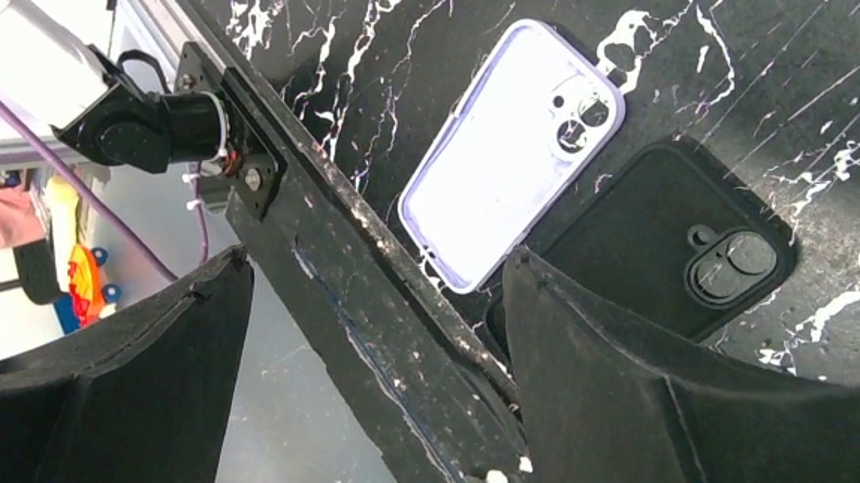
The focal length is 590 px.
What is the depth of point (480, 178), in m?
0.33
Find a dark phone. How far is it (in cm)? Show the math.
Pixel: (675, 244)
Edge pixels: (609, 188), (741, 312)
Apparent size = √((741 - 609)² + (312 - 188)²) = 181 px
Real size ≈ 7.4 cm
Depth = focal length · real size / apparent size = 590 · 7.4 / 181 = 24.1 cm
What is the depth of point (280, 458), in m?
0.56
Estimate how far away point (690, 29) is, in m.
0.24
